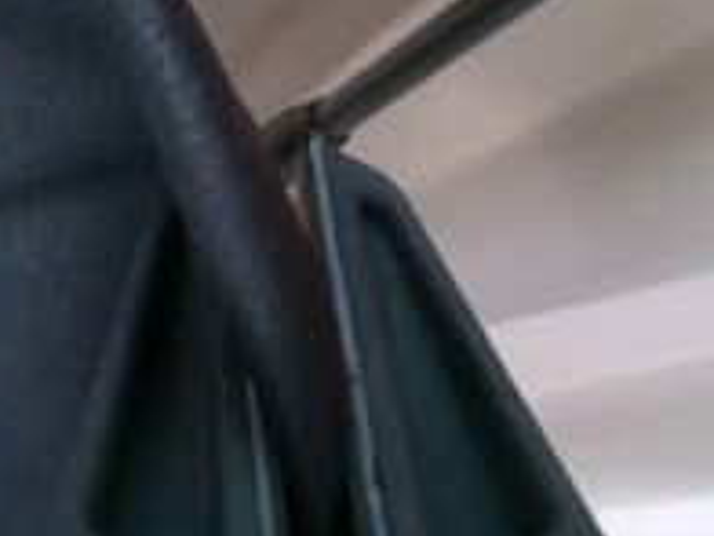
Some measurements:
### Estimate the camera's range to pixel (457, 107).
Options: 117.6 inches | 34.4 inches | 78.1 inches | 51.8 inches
34.4 inches

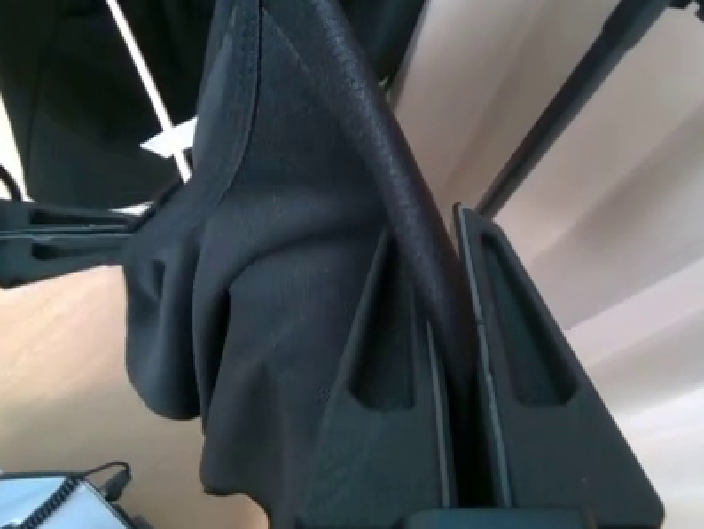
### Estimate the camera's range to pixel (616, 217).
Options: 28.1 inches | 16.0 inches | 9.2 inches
28.1 inches

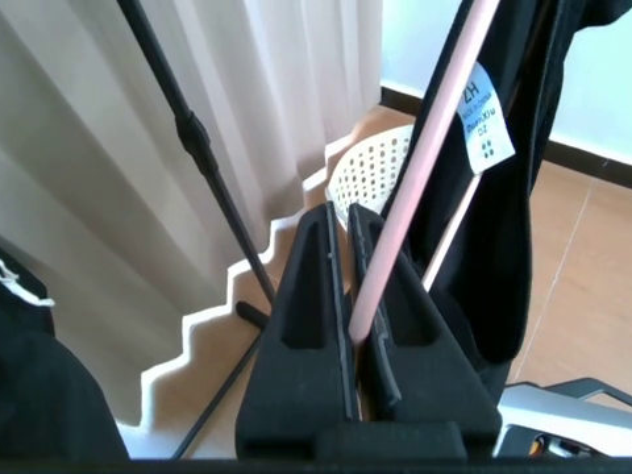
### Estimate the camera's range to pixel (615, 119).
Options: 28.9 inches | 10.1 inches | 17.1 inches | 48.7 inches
48.7 inches

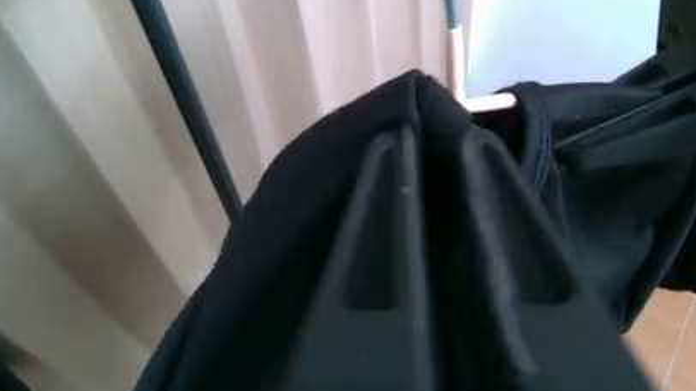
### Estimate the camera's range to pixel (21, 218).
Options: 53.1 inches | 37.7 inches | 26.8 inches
26.8 inches

